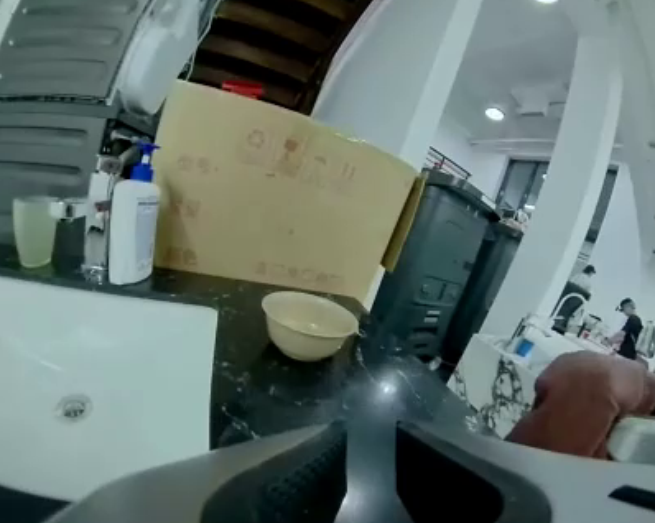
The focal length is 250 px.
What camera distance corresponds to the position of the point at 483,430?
20.7 centimetres

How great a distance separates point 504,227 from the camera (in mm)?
1295

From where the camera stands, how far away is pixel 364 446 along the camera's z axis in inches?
6.78

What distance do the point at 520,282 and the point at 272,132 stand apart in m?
1.25

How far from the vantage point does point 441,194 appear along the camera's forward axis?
0.98 metres

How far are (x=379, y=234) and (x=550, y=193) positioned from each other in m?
1.09

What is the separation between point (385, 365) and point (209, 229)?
394 millimetres

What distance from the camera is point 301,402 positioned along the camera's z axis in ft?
0.70

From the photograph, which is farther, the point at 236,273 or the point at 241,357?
the point at 236,273

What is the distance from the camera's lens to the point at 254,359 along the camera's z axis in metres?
0.26

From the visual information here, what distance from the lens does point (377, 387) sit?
26.1 cm

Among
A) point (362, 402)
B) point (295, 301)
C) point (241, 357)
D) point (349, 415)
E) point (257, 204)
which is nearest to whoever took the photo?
point (349, 415)

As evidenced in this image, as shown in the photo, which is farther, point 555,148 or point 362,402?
point 555,148

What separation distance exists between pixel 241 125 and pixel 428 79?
0.64 m

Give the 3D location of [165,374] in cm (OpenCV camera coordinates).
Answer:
(-15.8, 10.0, 20.6)

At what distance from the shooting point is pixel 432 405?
24.4 centimetres

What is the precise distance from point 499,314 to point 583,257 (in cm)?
504.0

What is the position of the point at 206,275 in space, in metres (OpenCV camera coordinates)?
(-0.231, 0.022, 0.465)

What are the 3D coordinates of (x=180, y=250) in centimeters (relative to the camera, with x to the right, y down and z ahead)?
(-28.0, -2.7, 45.8)

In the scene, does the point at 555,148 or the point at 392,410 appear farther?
the point at 555,148

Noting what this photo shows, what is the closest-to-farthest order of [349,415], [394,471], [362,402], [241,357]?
[394,471] < [349,415] < [362,402] < [241,357]

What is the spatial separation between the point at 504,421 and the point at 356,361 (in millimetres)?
648

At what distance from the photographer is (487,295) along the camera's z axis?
54.08 inches
